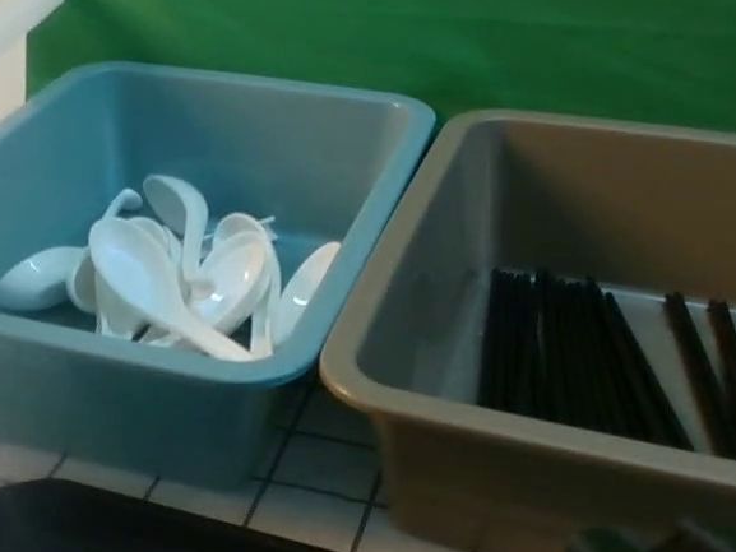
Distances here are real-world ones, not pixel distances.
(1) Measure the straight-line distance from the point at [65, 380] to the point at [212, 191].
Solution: Going straight from the point at [65, 380] to the point at [212, 191] covers 27.9 cm.
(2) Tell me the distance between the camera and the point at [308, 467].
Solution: The z-distance from the camera to the point at [308, 467] is 54.3 cm.
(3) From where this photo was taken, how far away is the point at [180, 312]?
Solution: In this image, the depth of the point at [180, 312] is roughly 57.5 cm.
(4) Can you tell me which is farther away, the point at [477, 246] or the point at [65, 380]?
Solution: Of the point at [477, 246] and the point at [65, 380], the more remote from the camera is the point at [477, 246].
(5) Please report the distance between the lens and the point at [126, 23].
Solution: Looking through the camera, the point at [126, 23] is about 72.1 cm away.
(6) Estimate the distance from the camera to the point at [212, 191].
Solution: From where the picture was taken, the point at [212, 191] is about 74.3 cm away.
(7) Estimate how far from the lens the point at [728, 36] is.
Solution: The depth of the point at [728, 36] is 65.6 cm.
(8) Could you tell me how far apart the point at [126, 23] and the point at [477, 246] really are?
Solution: distance from the point at [126, 23] to the point at [477, 246] is roughly 26.0 cm
